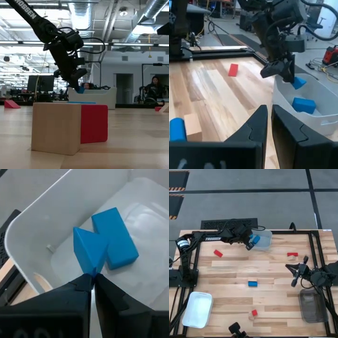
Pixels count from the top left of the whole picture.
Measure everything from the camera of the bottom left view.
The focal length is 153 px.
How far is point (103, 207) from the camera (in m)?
0.203
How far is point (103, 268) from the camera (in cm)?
18.0
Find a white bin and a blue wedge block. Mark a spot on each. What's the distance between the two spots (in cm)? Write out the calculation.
White bin: at (43, 230), depth ≈ 15.2 cm
Blue wedge block: at (87, 250), depth ≈ 10.1 cm
Offset in the image plane ≈ 4.6 cm
Depth offset = 15.2 - 10.1 = 5.1 cm
Total distance = √(offset in the image plane² + depth offset²) = √(4.6² + 5.1²) = 6.9 cm
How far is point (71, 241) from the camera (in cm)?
19.6
